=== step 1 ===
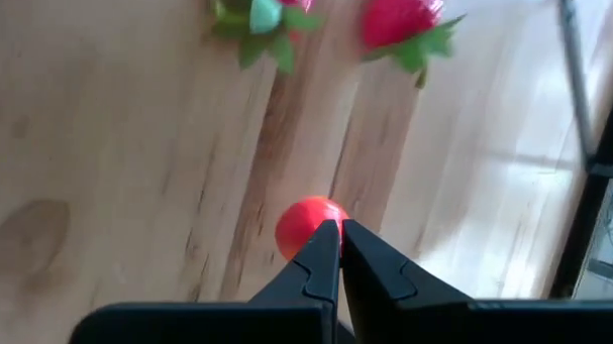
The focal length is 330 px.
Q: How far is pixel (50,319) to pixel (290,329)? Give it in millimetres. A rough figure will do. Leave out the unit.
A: 113
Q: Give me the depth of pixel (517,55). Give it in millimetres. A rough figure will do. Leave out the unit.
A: 233
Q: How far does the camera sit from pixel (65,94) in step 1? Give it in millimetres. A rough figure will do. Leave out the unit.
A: 97
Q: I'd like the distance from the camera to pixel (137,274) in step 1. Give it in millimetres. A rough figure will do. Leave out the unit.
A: 119
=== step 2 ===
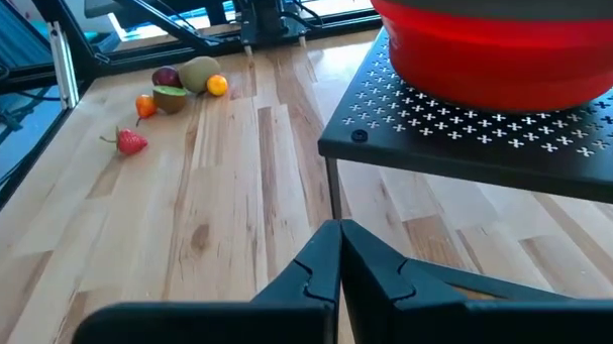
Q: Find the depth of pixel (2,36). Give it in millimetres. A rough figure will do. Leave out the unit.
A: 2435
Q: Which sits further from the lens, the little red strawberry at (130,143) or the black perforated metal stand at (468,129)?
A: little red strawberry
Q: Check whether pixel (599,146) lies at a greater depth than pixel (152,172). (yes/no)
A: No.
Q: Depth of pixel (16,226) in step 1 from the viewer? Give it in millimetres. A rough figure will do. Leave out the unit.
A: 97
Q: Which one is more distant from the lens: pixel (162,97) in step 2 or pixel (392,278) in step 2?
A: pixel (162,97) in step 2
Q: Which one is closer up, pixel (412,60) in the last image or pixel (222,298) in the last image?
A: pixel (412,60) in the last image
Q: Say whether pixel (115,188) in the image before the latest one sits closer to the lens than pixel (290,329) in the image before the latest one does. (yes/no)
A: No.
